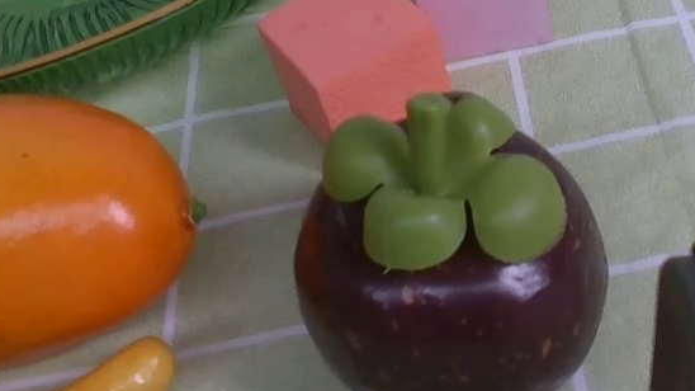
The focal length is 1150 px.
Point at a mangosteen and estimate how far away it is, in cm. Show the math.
Pixel: (448, 251)
Edge pixels: (305, 212), (603, 305)
Span in the image = √((603 − 305)² + (305 − 212)²) = 312 px
Real span ≈ 6.2 cm
Depth = focal length × real span / span in the image = 1150 × 6.2 / 312 = 22.9 cm
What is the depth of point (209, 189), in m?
0.32
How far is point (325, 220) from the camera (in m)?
0.23
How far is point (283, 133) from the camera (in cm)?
32.7
